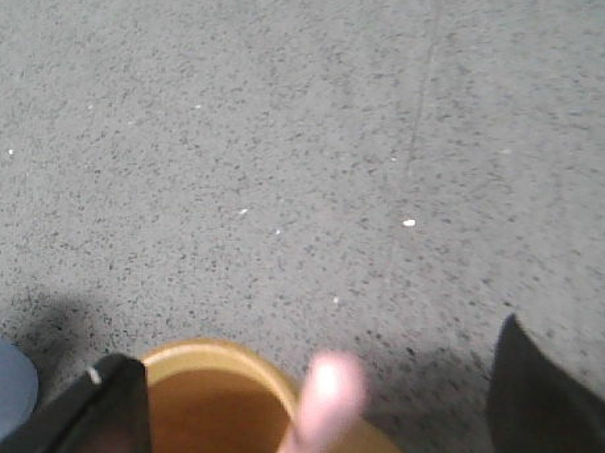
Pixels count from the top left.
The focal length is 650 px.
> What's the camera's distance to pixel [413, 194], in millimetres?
345
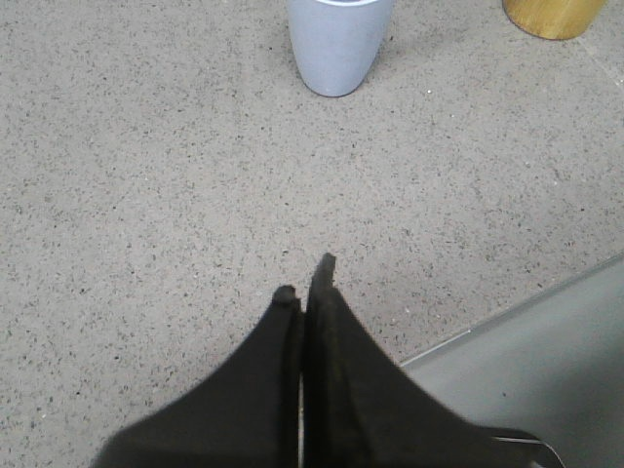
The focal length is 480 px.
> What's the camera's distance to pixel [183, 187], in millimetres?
358
